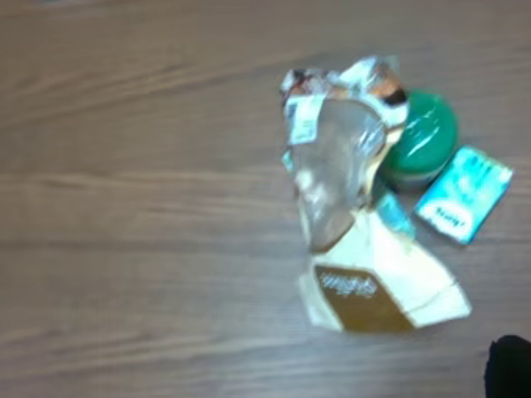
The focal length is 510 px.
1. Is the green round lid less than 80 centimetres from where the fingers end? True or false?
true
